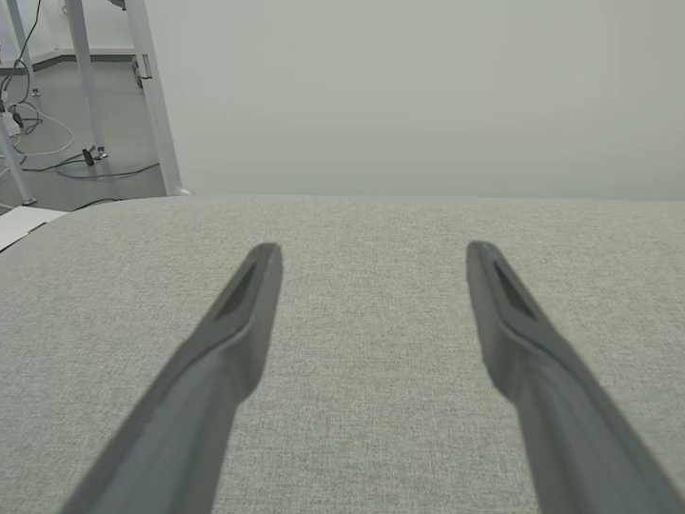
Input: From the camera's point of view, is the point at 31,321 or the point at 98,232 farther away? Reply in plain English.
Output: The point at 98,232 is further away.
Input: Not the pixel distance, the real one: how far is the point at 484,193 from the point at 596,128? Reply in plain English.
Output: That's roughly 0.182 m.
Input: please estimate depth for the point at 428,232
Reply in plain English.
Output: It's about 0.404 m away.
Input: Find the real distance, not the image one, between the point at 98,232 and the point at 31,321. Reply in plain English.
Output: It comes to 0.130 m.
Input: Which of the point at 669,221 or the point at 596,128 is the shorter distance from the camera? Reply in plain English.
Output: The point at 669,221 is closer to the camera.
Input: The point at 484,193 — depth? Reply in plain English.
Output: Its depth is about 0.717 m.
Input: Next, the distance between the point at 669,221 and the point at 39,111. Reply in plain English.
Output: It's about 2.372 m.
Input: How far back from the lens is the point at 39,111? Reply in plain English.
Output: Maybe 2.013 m.
